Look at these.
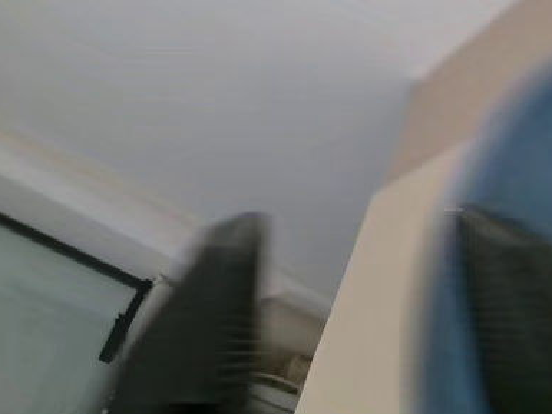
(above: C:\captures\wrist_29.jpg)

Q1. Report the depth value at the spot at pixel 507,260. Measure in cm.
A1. 7.7

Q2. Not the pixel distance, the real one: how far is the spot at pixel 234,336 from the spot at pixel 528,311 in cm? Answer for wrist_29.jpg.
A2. 3.7

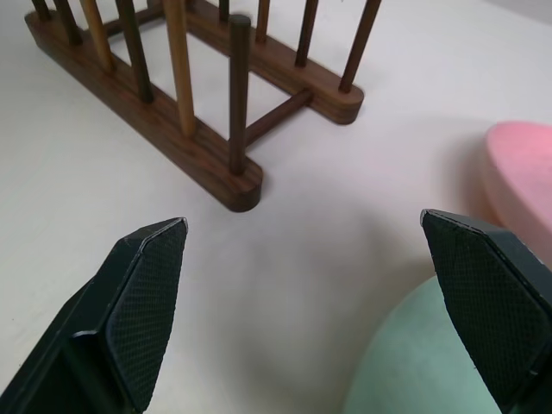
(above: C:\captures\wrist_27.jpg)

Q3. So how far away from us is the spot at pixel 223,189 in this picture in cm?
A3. 17.6

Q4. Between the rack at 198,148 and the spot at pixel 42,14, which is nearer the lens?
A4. rack at 198,148

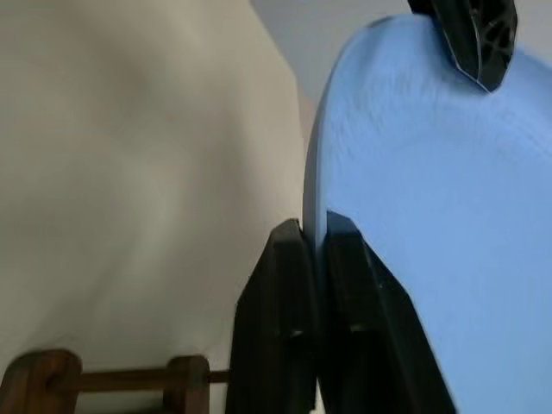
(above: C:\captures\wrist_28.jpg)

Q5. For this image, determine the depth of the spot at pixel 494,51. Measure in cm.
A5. 14.4

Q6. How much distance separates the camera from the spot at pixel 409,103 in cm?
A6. 13.9

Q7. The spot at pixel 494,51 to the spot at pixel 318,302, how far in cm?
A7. 14.6

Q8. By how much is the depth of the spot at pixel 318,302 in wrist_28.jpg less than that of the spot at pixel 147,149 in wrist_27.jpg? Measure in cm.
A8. 14.1

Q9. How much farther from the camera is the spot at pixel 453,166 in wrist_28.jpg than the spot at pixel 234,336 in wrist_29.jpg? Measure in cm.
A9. 7.6

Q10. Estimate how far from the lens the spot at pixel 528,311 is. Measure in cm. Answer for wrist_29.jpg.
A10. 7.0

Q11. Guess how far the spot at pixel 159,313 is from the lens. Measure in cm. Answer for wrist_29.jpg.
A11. 7.5

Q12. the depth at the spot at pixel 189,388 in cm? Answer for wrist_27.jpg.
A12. 13.0

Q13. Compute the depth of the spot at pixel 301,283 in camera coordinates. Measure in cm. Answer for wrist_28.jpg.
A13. 6.4

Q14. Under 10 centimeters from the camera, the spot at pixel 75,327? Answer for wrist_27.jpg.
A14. Yes.

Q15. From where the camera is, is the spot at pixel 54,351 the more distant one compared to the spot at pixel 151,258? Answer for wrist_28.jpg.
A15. No.

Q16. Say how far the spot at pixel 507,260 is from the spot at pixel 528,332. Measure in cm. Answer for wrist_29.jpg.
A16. 1.2

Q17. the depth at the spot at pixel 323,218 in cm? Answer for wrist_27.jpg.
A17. 18.3

